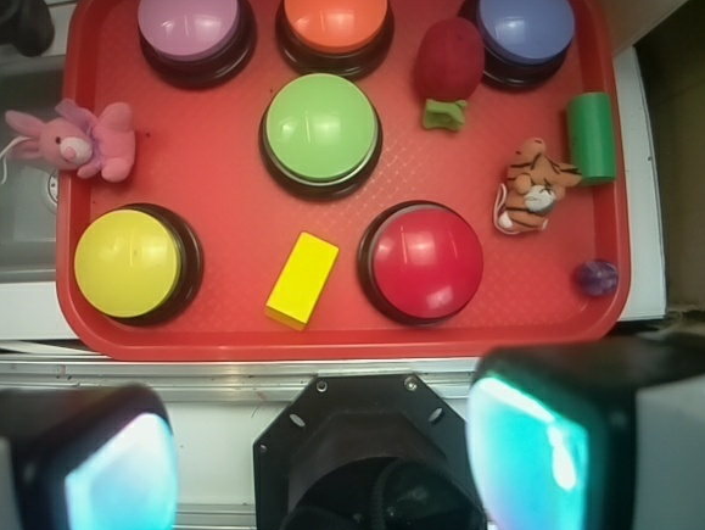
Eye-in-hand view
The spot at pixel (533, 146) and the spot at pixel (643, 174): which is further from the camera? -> The more distant is the spot at pixel (643, 174).
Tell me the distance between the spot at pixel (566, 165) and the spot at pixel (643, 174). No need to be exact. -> Approximately 93 millimetres.
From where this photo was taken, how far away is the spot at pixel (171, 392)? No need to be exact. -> Depth: 282 millimetres.
